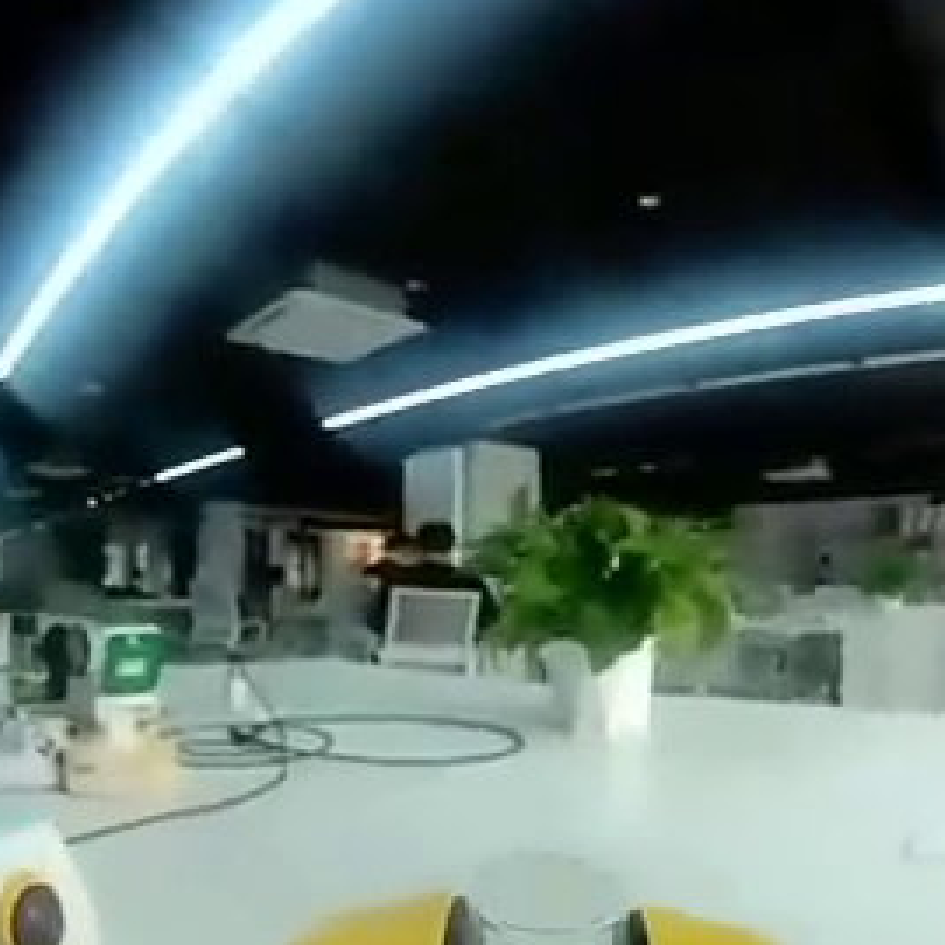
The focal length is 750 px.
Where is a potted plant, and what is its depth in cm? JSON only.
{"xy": [596, 610], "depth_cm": 89.3}
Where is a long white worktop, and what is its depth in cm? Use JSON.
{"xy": [817, 810], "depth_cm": 59.7}
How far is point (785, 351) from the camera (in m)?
4.171
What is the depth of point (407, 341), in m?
4.082
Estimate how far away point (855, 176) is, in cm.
257.1
